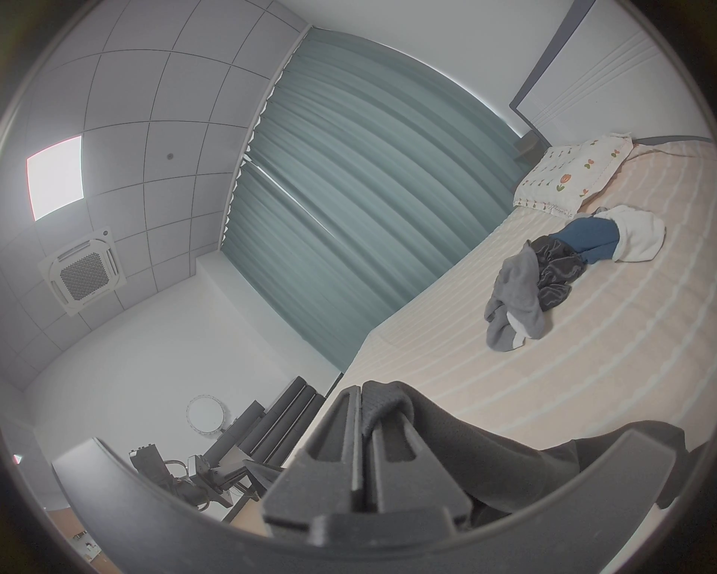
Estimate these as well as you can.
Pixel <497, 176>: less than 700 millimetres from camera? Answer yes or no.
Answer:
No
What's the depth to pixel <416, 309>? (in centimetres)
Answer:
About 121.6 centimetres
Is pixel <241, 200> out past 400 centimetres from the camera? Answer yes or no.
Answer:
No
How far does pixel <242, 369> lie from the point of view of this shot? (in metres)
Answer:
About 2.333 metres
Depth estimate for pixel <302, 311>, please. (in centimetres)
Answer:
About 254.4 centimetres
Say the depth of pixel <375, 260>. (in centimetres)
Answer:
About 180.6 centimetres
